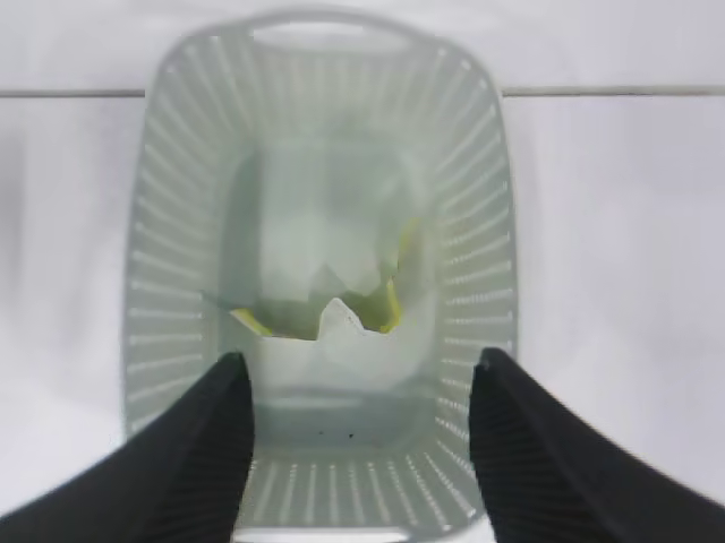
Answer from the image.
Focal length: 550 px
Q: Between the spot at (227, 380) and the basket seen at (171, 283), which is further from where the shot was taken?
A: The basket seen at (171, 283)
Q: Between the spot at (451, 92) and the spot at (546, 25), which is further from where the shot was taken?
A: The spot at (546, 25)
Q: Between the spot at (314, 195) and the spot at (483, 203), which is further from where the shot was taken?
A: The spot at (314, 195)
